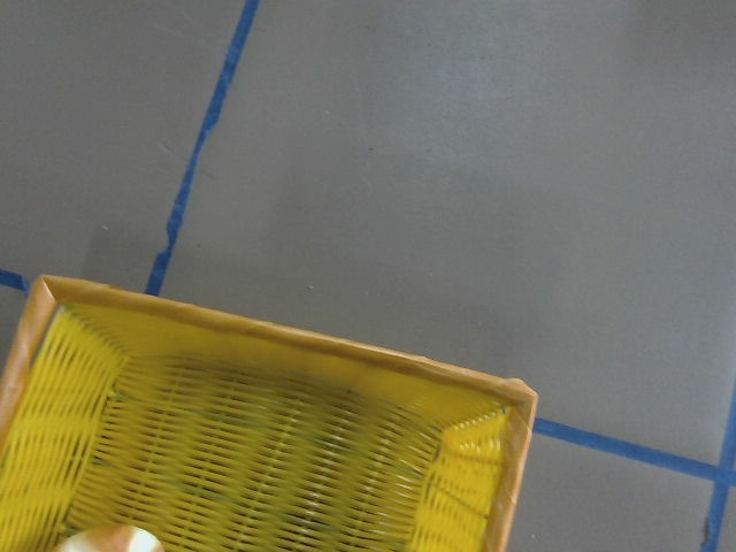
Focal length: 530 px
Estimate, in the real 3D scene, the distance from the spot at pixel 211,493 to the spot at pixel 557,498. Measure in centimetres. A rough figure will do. The distance is about 22 cm.
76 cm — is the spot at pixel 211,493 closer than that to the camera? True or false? true
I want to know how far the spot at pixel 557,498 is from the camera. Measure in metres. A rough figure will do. Its depth is about 0.35 m.
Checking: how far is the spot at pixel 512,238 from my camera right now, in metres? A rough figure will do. About 0.37 m.
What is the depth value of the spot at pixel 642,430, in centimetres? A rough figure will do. Its depth is about 36 cm.
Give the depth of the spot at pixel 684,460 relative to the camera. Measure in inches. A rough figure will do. Close to 14 in.
